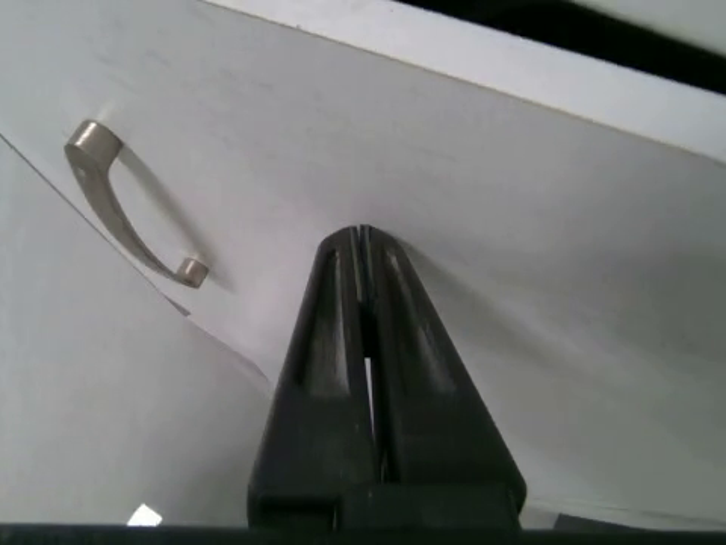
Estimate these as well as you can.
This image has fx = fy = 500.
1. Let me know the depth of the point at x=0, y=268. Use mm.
That's 985 mm.
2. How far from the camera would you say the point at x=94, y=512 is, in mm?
Around 823 mm.
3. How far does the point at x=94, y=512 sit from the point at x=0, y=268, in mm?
Estimated: 544 mm.
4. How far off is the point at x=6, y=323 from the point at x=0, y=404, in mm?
Roughly 162 mm in a straight line.
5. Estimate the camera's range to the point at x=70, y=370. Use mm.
About 905 mm.
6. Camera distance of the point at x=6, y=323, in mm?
Roughly 943 mm.
